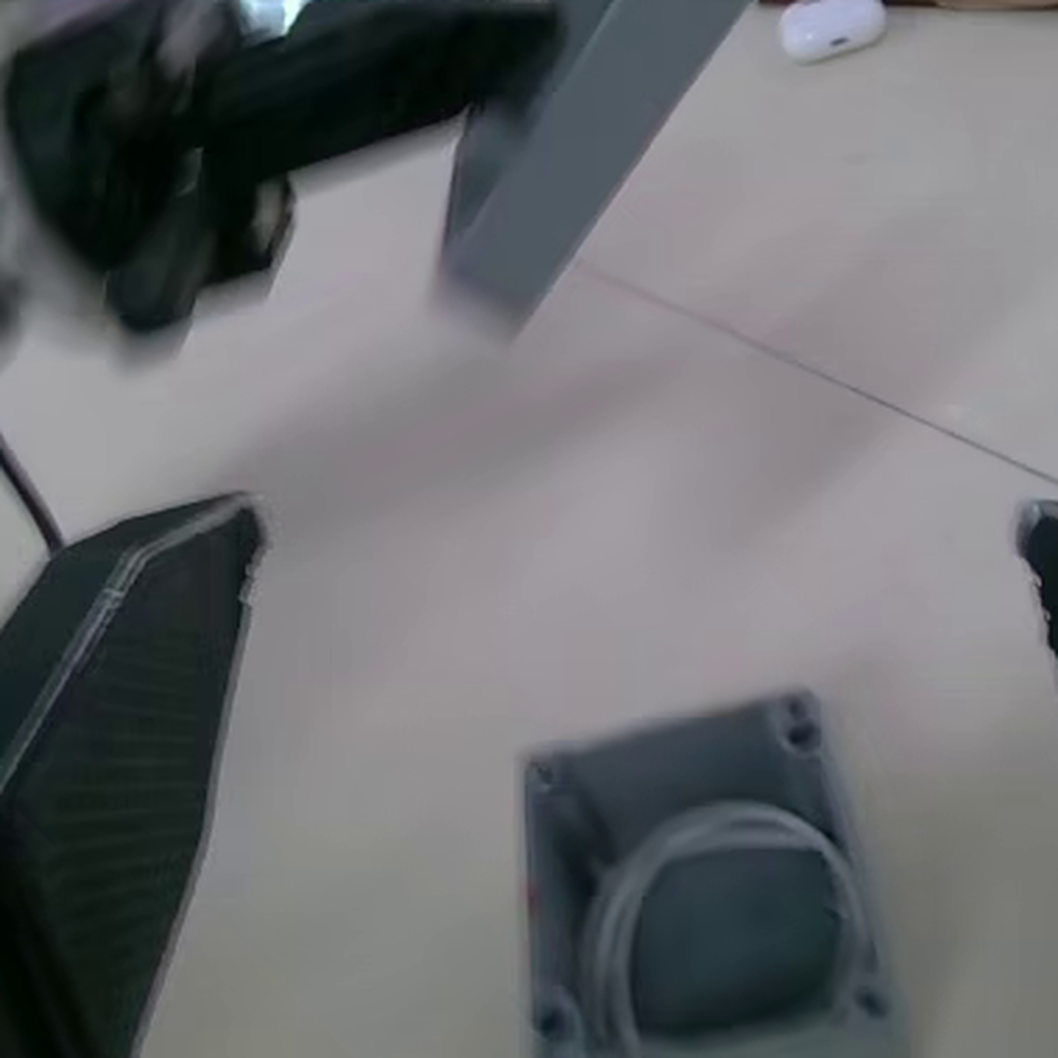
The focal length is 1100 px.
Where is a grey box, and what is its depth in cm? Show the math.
Position in the image: (724, 947)
Opposite edges: (528, 969), (873, 890)
Span in the image = sqrt((873 - 528)^2 + (969 - 890)^2) = 354 px
True span: about 6.8 cm
Distance from the camera = focal length * true span / span in the image = 1100 * 6.8 / 354 = 21.1 cm
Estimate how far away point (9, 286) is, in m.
0.242
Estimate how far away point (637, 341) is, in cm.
44.2
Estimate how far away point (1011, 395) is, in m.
0.351
